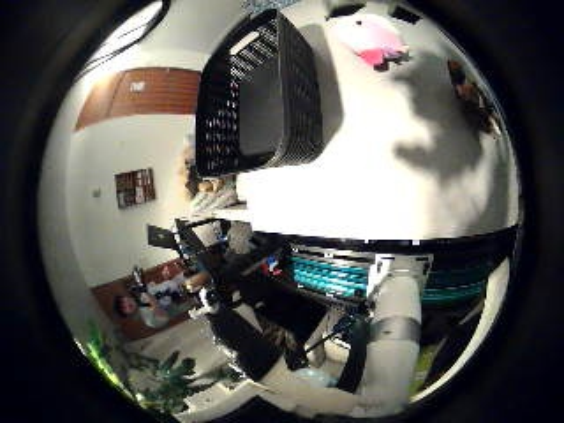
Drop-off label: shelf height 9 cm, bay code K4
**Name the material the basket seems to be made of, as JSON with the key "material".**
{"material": "plastic"}

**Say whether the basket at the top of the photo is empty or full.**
The basket looks empty.

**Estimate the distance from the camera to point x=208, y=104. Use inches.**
11.1 in

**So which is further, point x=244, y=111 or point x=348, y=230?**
point x=244, y=111

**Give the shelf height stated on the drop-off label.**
9 cm

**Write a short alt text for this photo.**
Fisheye view of a white tabletop with a black basket and a pink item, with robotic equipment and a room alongside.

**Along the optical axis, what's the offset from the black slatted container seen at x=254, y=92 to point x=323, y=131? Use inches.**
-2.9 in

